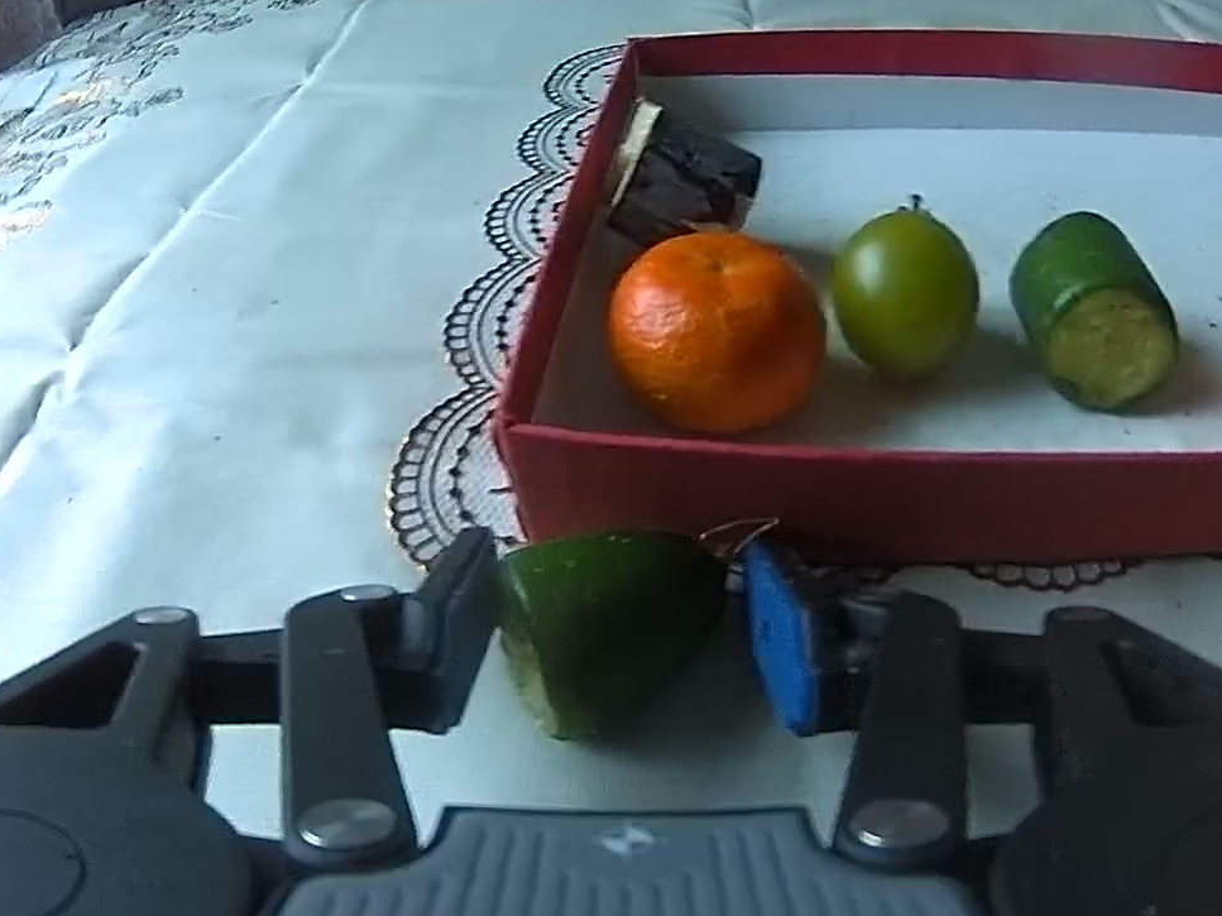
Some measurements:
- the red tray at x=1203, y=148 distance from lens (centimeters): 28
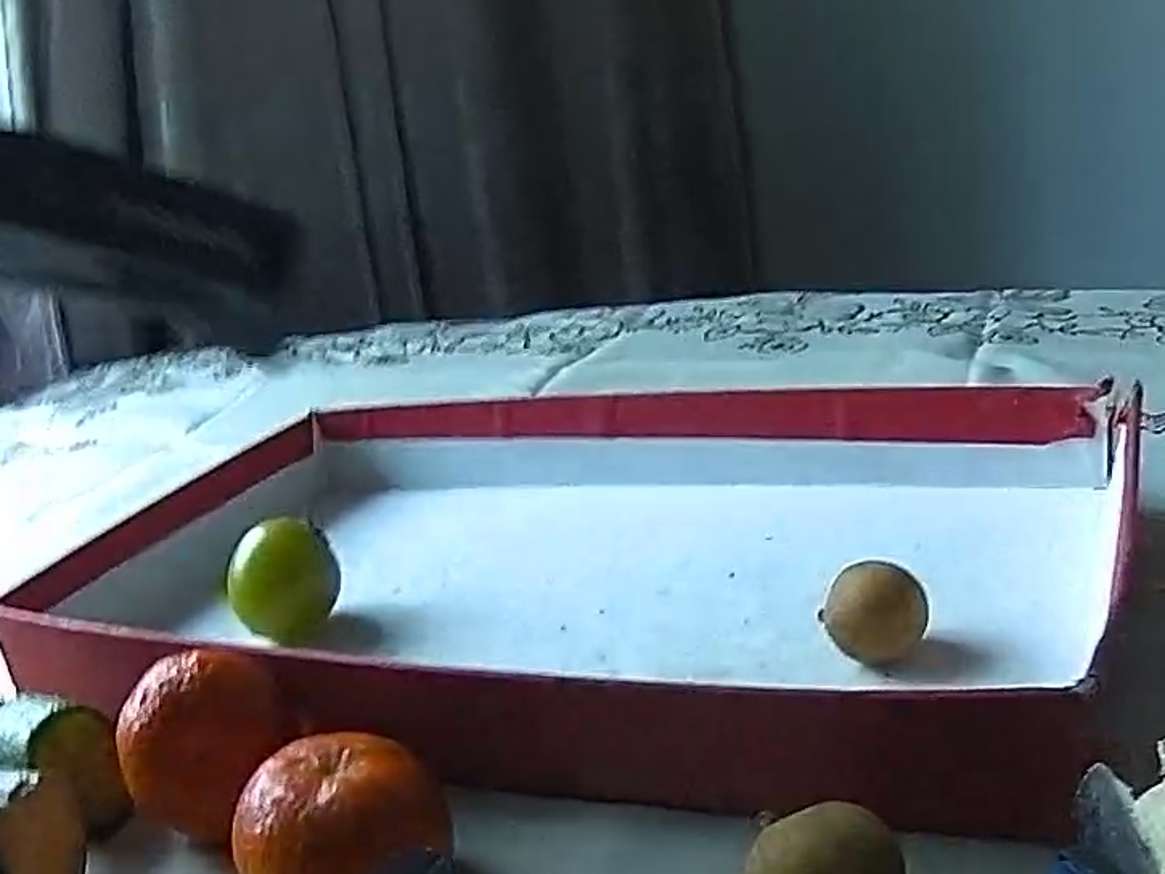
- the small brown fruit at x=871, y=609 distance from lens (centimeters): 29
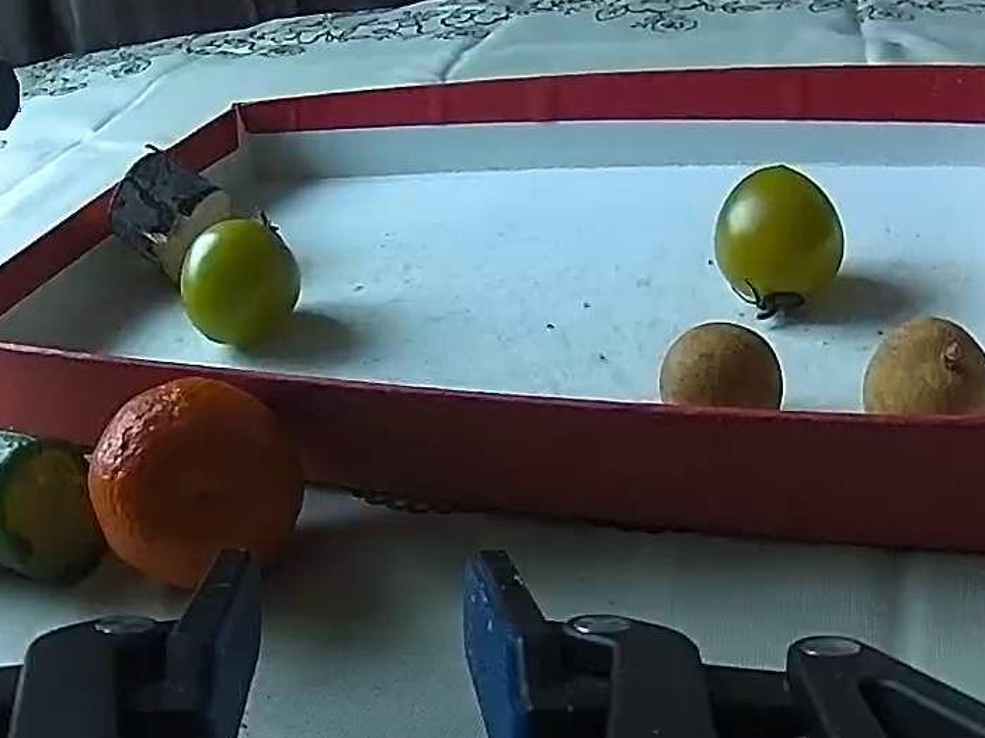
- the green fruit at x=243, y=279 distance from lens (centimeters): 29
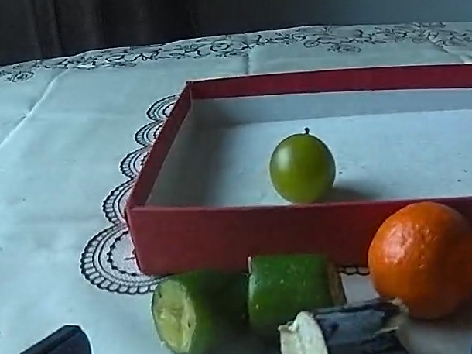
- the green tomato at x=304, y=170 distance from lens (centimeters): 28
